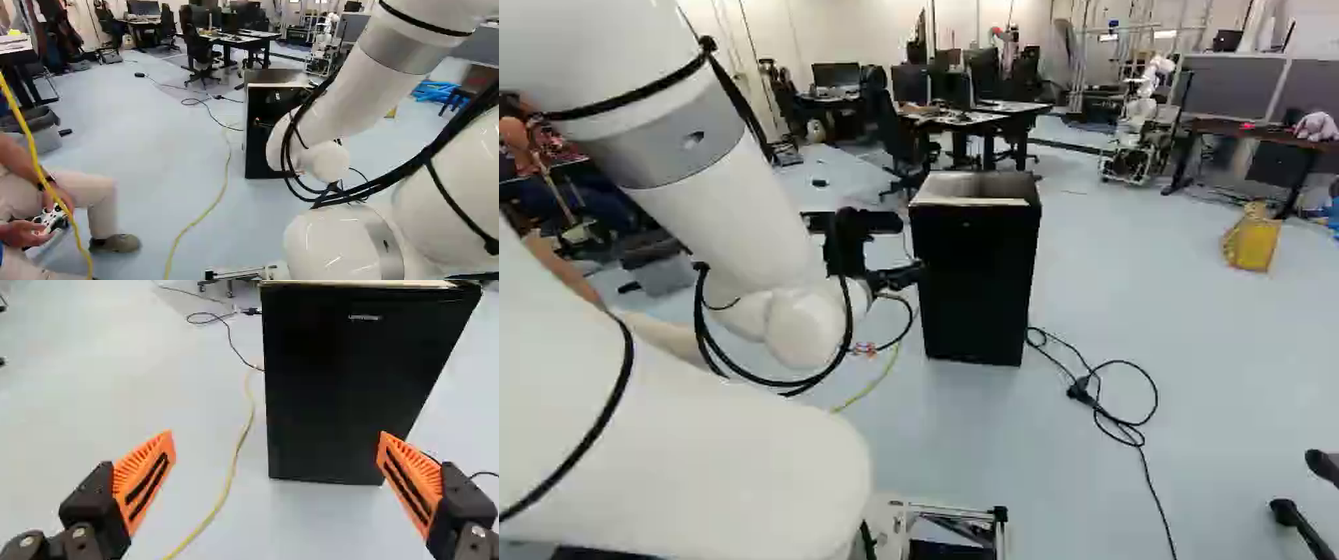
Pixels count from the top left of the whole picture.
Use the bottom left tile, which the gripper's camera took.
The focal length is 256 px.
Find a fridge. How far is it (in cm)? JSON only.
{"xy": [351, 384], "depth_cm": 69.5}
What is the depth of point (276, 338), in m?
0.626
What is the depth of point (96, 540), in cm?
10.1
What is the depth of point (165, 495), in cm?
98.9
